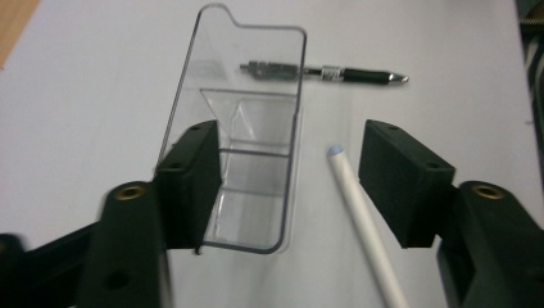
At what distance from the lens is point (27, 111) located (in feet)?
0.888

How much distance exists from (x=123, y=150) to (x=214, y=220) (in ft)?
0.350

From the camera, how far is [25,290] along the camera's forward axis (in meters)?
0.061

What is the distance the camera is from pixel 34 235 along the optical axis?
229 mm

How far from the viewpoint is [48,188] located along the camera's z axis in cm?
24.2

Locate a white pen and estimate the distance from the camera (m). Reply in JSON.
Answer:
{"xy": [367, 226], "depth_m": 0.197}

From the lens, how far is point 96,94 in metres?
0.270

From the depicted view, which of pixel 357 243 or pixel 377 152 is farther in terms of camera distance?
pixel 357 243

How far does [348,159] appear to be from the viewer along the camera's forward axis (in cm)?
22.5

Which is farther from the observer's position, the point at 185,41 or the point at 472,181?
the point at 185,41

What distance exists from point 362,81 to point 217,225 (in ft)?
0.563

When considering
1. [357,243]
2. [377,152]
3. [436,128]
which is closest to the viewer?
[377,152]

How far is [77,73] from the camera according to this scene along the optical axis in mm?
280

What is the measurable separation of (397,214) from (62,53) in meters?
0.354

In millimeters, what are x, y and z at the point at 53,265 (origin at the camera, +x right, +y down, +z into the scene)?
(-52, 26, 65)

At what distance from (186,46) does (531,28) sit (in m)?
0.327

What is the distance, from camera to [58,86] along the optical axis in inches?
10.90

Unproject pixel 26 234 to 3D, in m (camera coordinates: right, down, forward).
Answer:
(-0.204, 0.067, 0.230)
